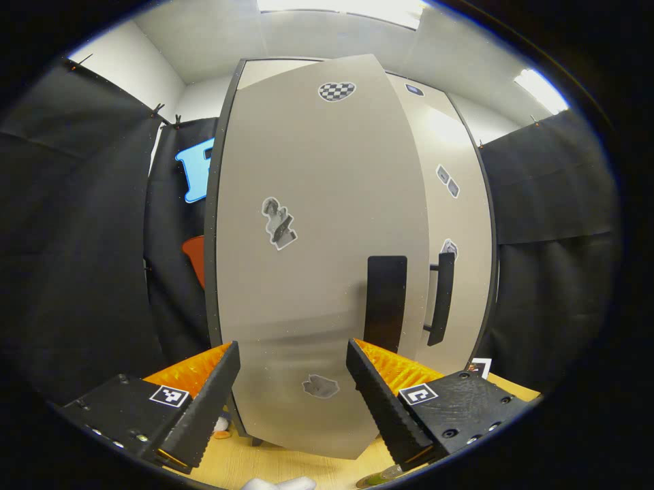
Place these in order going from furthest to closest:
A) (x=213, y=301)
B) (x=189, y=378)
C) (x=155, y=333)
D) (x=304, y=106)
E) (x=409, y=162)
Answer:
(x=155, y=333) → (x=213, y=301) → (x=304, y=106) → (x=409, y=162) → (x=189, y=378)

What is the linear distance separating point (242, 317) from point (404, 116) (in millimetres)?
353

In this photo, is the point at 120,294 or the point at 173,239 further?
the point at 173,239

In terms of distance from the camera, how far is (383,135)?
0.199m

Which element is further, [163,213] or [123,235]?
[163,213]

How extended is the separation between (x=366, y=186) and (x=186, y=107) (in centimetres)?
173.1

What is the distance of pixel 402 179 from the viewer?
194mm

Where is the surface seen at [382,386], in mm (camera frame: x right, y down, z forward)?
(29, 75, 81)

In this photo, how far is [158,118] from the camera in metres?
0.673

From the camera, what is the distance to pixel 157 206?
79.5 cm

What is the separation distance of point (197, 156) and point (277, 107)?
2.837 ft

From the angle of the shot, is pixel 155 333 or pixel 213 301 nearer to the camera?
pixel 213 301

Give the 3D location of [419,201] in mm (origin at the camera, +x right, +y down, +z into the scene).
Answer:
(87, -46, 187)

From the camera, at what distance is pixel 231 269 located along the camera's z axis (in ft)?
0.939

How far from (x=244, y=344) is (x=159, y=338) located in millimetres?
929

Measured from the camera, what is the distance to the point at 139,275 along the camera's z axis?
0.694 metres

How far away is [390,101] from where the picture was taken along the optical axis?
0.626 feet

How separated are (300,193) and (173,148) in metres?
1.067

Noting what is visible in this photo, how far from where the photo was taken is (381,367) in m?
0.104

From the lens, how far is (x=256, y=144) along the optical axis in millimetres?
270

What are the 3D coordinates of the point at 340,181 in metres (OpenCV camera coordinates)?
(0.015, -0.076, 0.223)

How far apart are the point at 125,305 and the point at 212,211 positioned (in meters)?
0.765

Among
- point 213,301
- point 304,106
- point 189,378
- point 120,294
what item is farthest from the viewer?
point 120,294
